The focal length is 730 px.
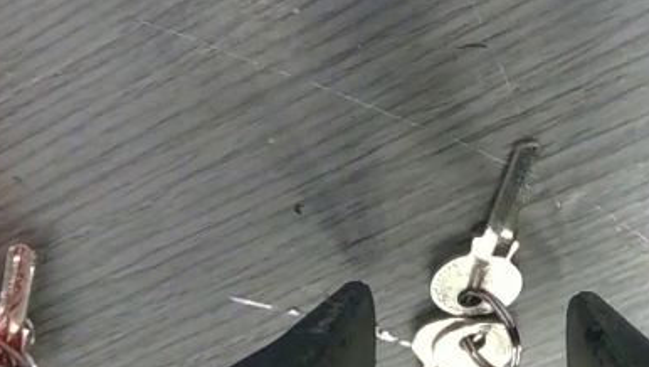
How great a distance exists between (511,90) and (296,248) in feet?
0.18

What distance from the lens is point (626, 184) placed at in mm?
136

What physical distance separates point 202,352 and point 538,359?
0.08 m

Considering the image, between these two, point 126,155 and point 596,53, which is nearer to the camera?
point 596,53

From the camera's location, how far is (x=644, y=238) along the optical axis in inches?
5.60

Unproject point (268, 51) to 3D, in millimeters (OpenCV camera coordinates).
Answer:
(-9, -23, 132)

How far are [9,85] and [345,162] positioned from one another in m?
0.06

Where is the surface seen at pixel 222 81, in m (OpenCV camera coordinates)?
(-0.017, -0.018, 0.136)

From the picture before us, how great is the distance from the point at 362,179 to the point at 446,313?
39 millimetres

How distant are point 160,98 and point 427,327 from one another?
73 millimetres

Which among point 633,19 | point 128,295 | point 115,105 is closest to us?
point 633,19

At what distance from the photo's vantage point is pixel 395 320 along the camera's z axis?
0.16m

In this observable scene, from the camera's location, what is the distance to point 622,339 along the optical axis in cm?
10.1

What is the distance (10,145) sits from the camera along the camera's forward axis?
0.486ft

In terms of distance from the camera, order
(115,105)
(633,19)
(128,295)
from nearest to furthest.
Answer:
(633,19) → (115,105) → (128,295)

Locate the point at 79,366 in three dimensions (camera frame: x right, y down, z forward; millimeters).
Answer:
(-54, 42, 179)

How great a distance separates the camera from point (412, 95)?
0.434 ft

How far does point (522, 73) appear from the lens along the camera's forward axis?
0.417 feet

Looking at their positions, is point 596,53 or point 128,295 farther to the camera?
point 128,295

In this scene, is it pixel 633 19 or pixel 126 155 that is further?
pixel 126 155

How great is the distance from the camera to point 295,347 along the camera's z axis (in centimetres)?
10.7

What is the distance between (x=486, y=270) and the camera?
0.15 metres
